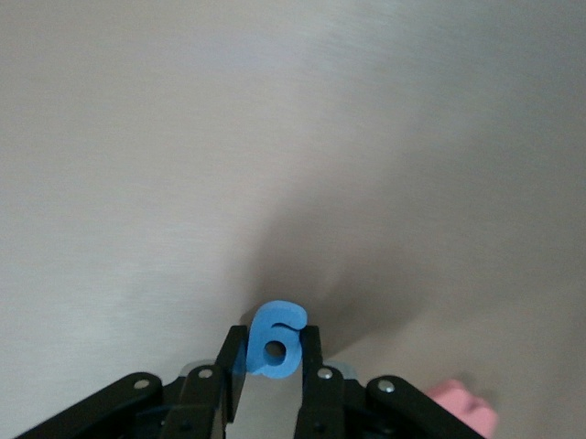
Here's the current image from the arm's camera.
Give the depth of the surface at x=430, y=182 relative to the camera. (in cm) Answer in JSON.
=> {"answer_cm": 14.7}
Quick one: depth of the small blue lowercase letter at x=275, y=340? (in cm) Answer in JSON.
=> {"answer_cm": 15.5}
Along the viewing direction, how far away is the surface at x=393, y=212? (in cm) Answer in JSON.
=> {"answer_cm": 14.9}
